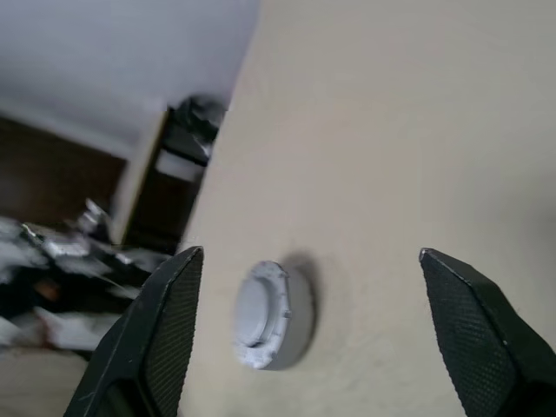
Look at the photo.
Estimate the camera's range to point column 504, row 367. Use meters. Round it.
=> It's 0.06 m away.
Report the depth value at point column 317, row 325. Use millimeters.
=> It's about 243 mm away.
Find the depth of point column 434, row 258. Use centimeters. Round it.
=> I'd say 10 cm.
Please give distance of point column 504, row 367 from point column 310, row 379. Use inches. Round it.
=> Close to 7 in.
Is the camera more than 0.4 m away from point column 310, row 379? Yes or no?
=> no
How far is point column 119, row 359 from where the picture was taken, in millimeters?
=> Looks like 62 mm.
